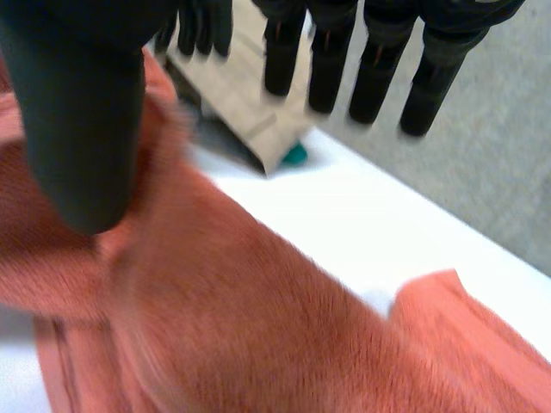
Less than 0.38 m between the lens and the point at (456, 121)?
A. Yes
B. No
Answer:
B.
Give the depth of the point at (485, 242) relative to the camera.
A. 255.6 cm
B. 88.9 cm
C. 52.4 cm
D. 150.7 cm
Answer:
C.
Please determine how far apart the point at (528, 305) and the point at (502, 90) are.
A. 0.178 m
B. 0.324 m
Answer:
B.
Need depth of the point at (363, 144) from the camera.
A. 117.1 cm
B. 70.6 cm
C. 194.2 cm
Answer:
B.
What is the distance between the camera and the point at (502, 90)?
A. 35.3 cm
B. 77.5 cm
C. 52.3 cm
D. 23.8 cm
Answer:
C.
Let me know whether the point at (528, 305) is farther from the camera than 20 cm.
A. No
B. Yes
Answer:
B.
